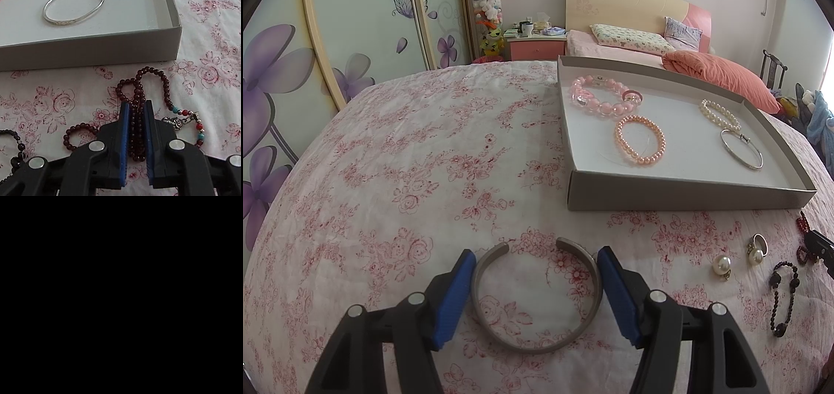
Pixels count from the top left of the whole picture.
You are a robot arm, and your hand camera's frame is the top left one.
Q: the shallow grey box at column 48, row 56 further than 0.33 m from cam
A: No.
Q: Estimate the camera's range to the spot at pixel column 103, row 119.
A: Approximately 0.134 m.
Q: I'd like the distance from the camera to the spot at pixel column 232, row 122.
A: Approximately 0.120 m.
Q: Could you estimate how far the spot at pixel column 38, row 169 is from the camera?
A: Approximately 0.066 m.
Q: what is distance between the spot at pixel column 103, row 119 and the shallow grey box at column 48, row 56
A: Approximately 0.062 m.
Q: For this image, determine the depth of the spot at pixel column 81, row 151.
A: Approximately 0.075 m.
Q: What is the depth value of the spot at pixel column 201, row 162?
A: Approximately 0.065 m.
